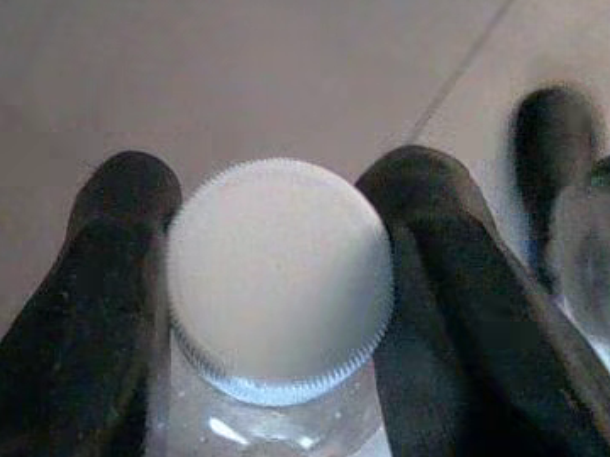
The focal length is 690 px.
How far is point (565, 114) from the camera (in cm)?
56.8
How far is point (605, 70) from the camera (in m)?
0.563
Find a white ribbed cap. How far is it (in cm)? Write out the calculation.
Location: (277, 247)
Edge pixels: (280, 159), (280, 405)
Size in the image = 405 - 159 = 246 px
True size ≈ 2.9 cm
Distance = focal length * true size / size in the image = 690 * 2.9 / 246 = 8.1 cm
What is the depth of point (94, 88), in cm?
64.5
